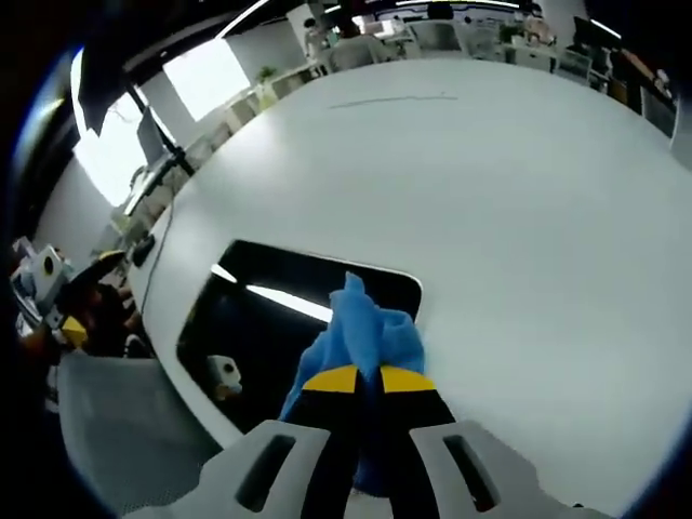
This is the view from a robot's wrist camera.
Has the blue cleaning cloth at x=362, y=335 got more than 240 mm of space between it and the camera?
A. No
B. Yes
A.
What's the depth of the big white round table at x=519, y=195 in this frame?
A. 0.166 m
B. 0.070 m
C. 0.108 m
A.
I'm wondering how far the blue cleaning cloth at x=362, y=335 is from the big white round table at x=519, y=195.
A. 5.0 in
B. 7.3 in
B.
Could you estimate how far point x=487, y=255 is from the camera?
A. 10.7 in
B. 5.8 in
B.
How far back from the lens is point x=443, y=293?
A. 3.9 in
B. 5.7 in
B.
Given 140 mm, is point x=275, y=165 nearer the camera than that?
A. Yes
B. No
B.
